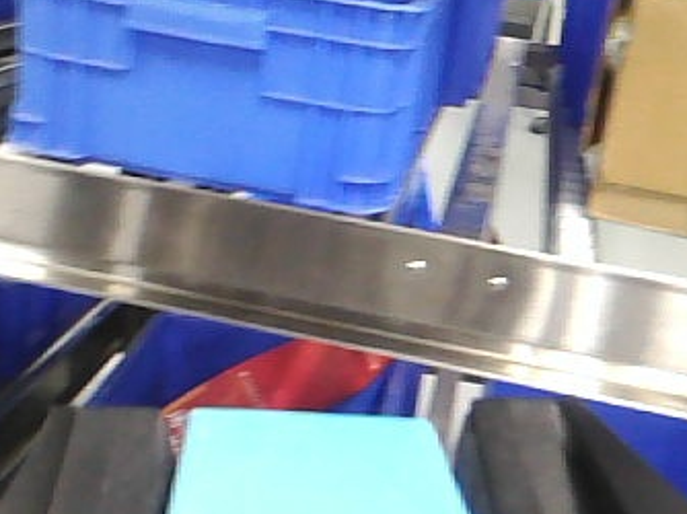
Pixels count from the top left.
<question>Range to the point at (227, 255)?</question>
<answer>754 millimeters</answer>
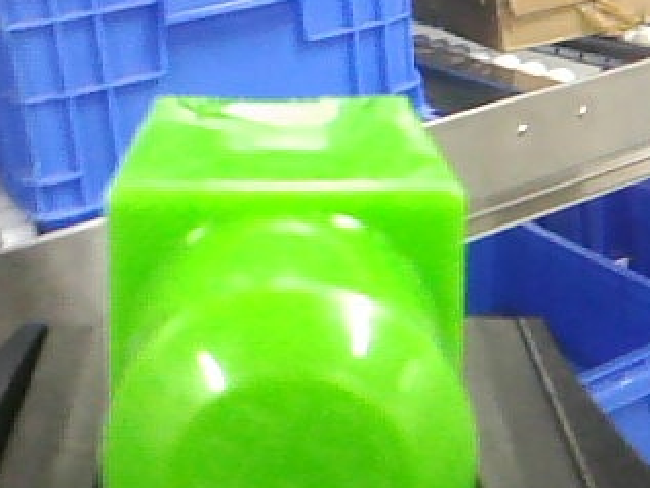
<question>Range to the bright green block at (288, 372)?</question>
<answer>79 millimeters</answer>
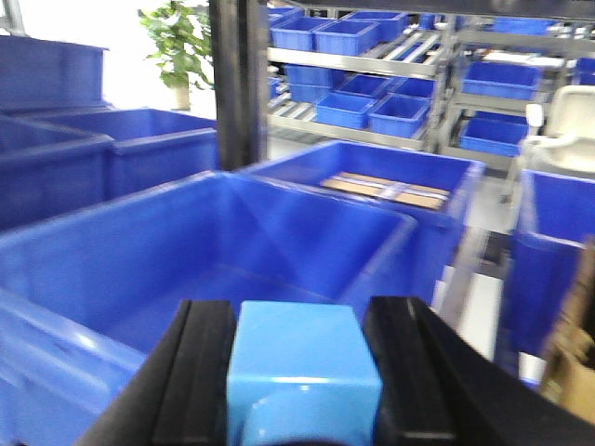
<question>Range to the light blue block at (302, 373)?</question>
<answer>89 millimeters</answer>
